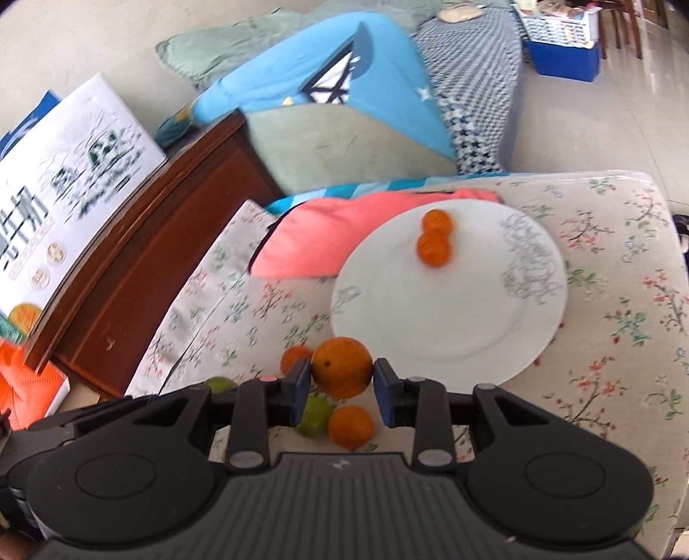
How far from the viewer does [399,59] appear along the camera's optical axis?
296 millimetres

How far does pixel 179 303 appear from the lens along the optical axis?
41.1cm

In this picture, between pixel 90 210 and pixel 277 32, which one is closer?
pixel 90 210

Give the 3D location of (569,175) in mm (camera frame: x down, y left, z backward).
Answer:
(-130, -262, -279)

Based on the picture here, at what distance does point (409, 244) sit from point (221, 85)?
420 millimetres

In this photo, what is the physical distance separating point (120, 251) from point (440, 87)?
21.86 inches

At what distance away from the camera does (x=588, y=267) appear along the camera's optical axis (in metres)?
0.211

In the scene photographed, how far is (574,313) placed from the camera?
19.8cm

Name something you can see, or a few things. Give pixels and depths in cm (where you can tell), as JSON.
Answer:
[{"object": "orange", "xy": [342, 367], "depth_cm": 13.6}, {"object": "counter", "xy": [620, 345]}, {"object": "white plate", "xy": [474, 336], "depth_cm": 22.5}, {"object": "pink towel", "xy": [327, 233], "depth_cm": 35.7}]

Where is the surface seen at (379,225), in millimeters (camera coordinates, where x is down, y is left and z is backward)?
(-70, -43, -339)

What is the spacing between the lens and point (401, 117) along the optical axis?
0.347 meters

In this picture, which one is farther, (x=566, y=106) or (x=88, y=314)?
(x=566, y=106)

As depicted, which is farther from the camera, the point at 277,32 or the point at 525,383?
the point at 277,32

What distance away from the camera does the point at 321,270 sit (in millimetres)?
349

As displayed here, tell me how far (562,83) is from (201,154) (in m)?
1.609

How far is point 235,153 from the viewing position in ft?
1.568

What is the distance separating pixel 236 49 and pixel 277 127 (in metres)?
0.437

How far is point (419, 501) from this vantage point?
4.5cm
